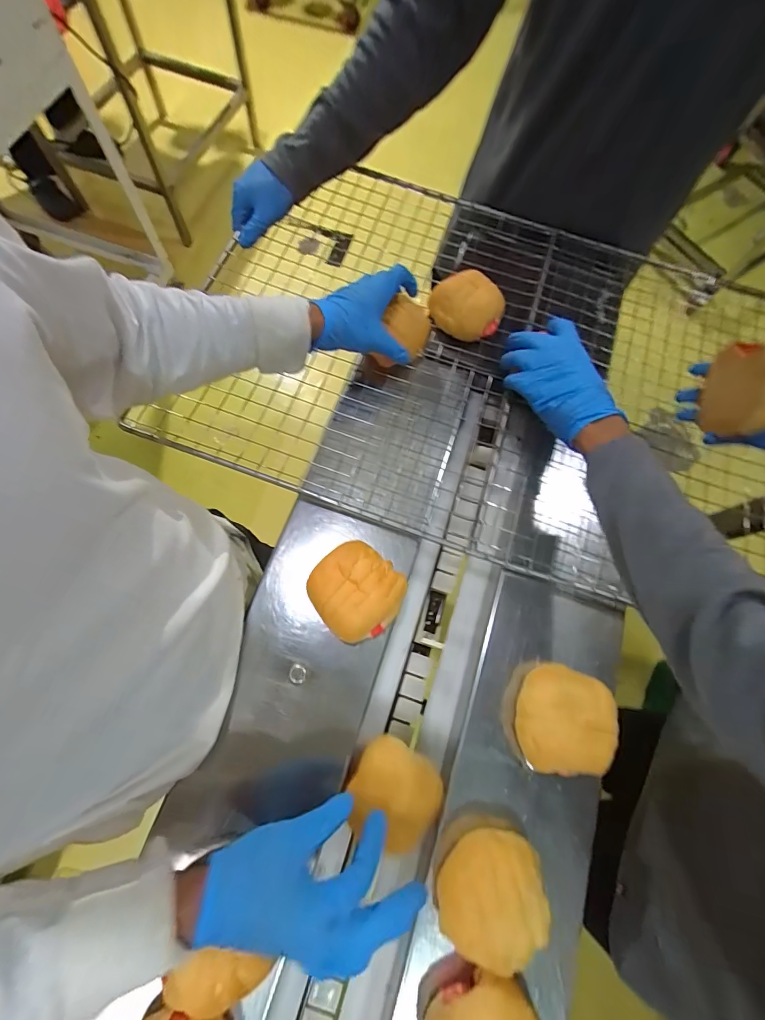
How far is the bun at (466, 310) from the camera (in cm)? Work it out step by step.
Endpoints: (428, 305), (505, 305)
True size ~ 10.6 cm
Apparent size = 505 - 428 = 77 px
Focal length ~ 410 px
Distance from the camera = focal length * true size / apparent size = 410 * 10.6 / 77 = 56.4 cm
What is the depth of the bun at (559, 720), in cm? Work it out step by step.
Endpoints: (563, 665), (563, 777)
True size ~ 11.3 cm
Apparent size = 777 - 665 = 112 px
Distance from the camera = focal length * true size / apparent size = 410 * 11.3 / 112 = 41.4 cm
